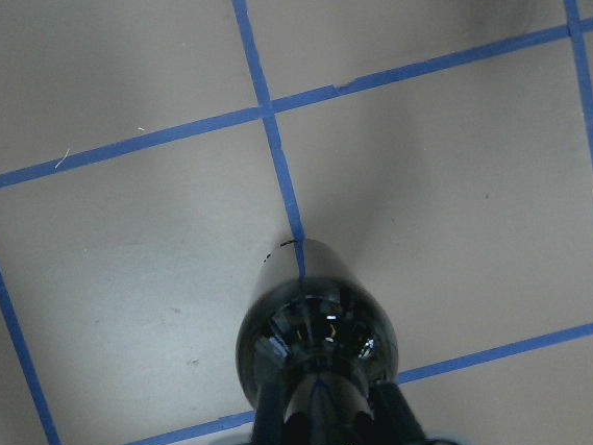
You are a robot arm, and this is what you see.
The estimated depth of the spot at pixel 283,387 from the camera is 17.5cm.
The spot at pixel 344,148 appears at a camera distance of 37.5cm.
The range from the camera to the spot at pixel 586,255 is 39.0cm.
